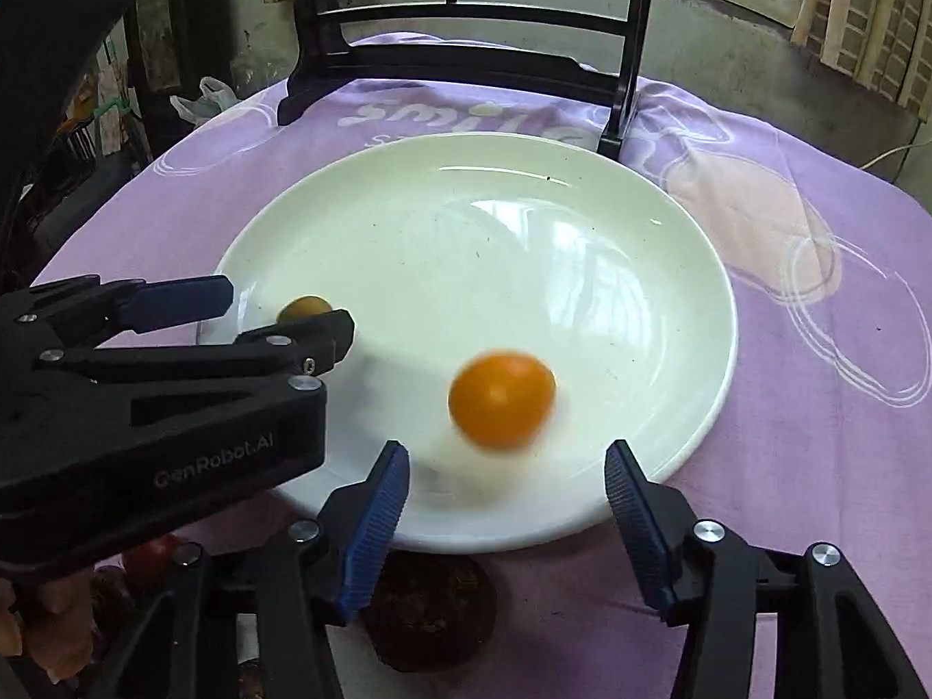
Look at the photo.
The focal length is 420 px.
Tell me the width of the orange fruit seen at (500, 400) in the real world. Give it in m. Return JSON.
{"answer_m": 0.034}
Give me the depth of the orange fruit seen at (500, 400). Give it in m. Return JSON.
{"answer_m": 0.142}
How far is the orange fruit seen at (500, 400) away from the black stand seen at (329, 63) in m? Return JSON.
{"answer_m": 0.460}
